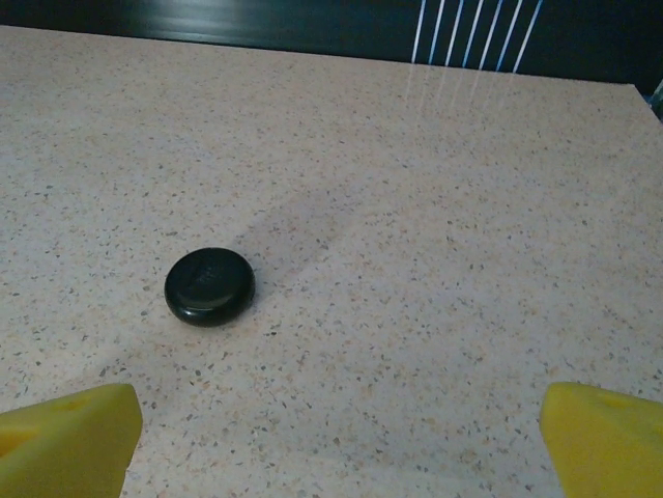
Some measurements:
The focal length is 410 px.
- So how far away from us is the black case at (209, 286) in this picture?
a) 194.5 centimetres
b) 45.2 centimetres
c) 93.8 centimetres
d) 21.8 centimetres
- d
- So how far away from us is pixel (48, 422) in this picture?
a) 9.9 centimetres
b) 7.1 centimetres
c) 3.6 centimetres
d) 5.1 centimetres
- b
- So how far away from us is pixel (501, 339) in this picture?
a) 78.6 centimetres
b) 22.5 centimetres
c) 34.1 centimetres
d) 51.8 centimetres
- b
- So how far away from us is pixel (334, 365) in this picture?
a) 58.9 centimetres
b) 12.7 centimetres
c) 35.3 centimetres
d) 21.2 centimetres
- d
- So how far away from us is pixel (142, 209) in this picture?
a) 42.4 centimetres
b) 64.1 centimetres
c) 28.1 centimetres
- c
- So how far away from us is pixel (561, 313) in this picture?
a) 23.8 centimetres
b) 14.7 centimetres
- a
